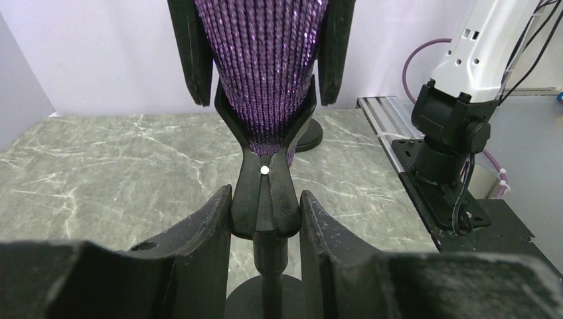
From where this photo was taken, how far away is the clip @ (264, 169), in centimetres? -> Estimated at 13.0cm.
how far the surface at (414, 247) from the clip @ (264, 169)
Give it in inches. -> Roughly 11.6in.
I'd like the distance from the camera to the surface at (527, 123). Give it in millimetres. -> Maybe 577mm.
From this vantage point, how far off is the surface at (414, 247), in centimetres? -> 34.9cm from the camera.
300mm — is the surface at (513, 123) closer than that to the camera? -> No.
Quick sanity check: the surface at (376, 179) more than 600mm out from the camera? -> No.
